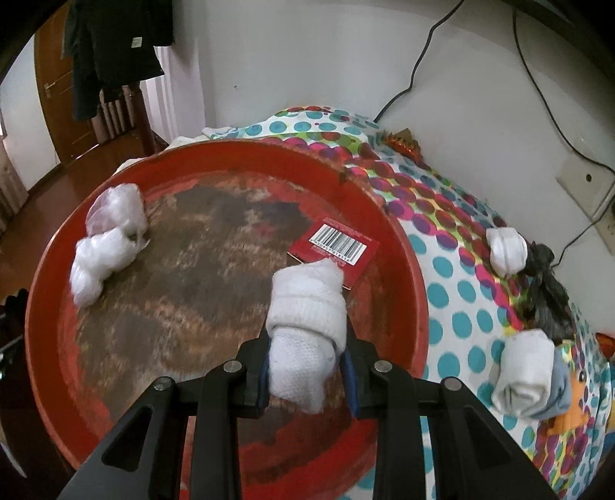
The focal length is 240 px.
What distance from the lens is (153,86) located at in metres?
0.94

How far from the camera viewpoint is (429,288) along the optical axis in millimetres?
184

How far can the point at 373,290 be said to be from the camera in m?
0.17

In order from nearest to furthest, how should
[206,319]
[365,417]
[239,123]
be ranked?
[365,417] → [206,319] → [239,123]

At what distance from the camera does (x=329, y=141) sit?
280 millimetres

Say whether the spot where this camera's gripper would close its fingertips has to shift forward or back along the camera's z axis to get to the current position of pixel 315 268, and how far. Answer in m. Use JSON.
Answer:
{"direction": "back", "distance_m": 0.019}

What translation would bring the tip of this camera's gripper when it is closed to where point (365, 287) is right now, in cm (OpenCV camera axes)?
(4.3, -1.6, 4.8)

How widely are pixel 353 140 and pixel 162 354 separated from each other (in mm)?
315

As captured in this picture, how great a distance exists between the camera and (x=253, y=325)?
5.96 inches

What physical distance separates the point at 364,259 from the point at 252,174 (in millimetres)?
165

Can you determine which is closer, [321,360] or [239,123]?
[321,360]

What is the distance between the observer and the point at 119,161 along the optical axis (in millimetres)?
1280

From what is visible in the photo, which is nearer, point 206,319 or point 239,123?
point 206,319

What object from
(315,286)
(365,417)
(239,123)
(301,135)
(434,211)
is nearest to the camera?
(365,417)

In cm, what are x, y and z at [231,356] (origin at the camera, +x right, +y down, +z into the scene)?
(-4.8, 6.1, 13.7)

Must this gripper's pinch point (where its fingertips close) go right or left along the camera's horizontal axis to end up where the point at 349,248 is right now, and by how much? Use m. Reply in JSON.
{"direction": "right", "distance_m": 0.026}

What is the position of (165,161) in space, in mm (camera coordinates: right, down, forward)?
(-156, -109, 209)

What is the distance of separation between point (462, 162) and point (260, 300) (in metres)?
0.34

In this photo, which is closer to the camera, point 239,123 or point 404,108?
point 404,108

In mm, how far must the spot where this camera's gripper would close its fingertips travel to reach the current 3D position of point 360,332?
46

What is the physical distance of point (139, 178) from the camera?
201 mm

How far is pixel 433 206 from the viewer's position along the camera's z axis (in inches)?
9.91

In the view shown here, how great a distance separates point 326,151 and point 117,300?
280 mm

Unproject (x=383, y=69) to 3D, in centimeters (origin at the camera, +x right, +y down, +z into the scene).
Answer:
(11.9, -30.0, 26.7)

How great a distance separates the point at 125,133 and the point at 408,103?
2.60 metres

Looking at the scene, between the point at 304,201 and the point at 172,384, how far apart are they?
7.67 inches

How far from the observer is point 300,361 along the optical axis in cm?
8.1
